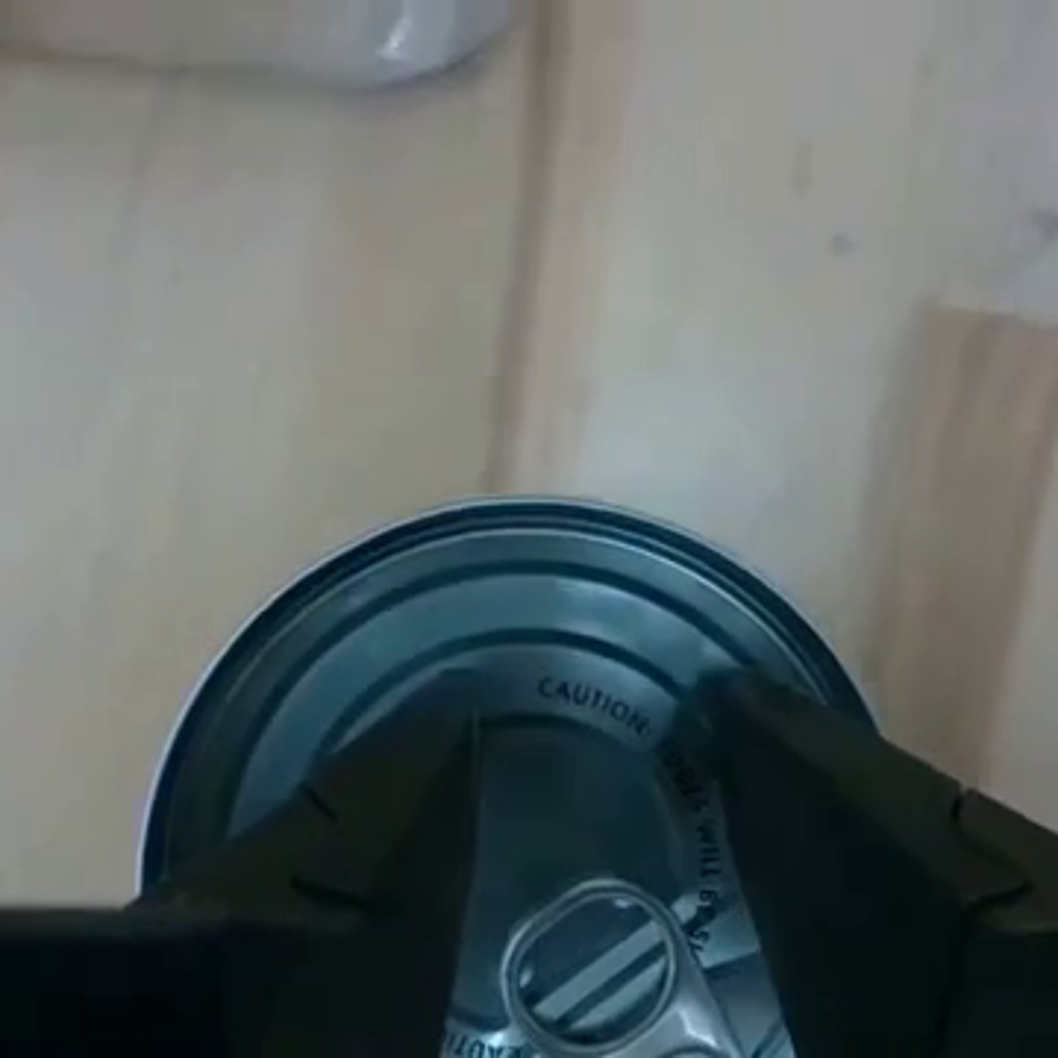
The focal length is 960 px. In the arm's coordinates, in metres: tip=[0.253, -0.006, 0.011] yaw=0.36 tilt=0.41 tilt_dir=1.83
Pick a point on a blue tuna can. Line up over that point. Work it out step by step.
Blue tuna can: pixel (506, 733)
Going straight down, the gripper lands at: (600, 698)
Offset right in the image ≈ -0.012 m
Offset up in the image ≈ -0.003 m
Image right, in the arm's axes = (cos(yaw), sin(yaw)) = (cos(0.36), sin(0.36)) = (0.936, 0.352)
Image up, in the arm's axes = (-sin(yaw), cos(yaw)) = (-0.352, 0.936)
Move = offset right × image right + offset up × image up = -0.012 × (0.936, 0.352) + (-0.003) × (-0.352, 0.936) = (-0.010, -0.007) m
New position = tip + move = (0.253, -0.006) + (-0.010, -0.007) = (0.243, -0.013) m
Distance to move = √((-0.010)² + (-0.007)²) = 0.012 m
Lined up already (within 0.02 m)? 0.012 < 0.02, so yes
